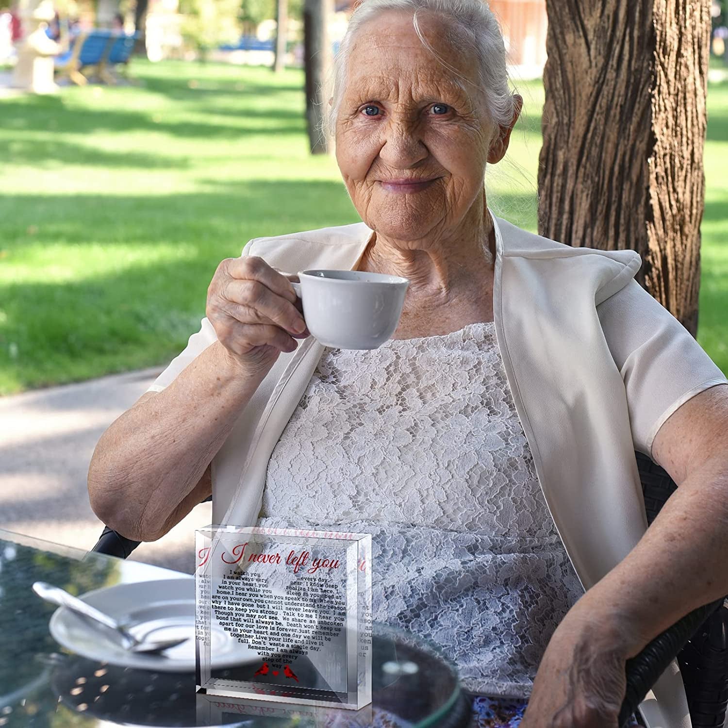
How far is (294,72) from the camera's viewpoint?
104ft

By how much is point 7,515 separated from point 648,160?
2885 millimetres

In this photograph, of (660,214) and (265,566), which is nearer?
(265,566)

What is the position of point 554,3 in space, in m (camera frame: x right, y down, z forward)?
(0.54, -1.02, 2.87)

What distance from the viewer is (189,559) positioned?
156 inches

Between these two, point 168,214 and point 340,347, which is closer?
point 340,347

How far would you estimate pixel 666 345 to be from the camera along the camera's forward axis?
194 centimetres

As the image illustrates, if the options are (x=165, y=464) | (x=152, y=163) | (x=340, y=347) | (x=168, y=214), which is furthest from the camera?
(x=152, y=163)

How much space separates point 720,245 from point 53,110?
12.7 meters

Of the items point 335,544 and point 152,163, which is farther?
point 152,163

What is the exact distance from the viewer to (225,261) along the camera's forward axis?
5.72 ft

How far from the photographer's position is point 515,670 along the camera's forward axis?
179 centimetres

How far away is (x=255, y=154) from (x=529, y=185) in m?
13.0

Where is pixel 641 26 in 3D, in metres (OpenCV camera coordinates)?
(0.75, -0.92, 2.76)

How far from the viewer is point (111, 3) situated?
2817 centimetres

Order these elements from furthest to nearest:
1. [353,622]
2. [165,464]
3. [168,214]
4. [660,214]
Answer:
[168,214]
[660,214]
[165,464]
[353,622]

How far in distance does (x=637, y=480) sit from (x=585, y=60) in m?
1.40

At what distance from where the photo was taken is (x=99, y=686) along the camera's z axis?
4.30ft

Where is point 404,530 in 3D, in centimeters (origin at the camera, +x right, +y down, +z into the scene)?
(8, 31, 191)

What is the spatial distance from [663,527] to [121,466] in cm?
99

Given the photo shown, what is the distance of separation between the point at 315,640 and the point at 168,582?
410 mm

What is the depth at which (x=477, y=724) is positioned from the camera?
1637 millimetres

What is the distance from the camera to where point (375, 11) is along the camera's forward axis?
2.05 meters
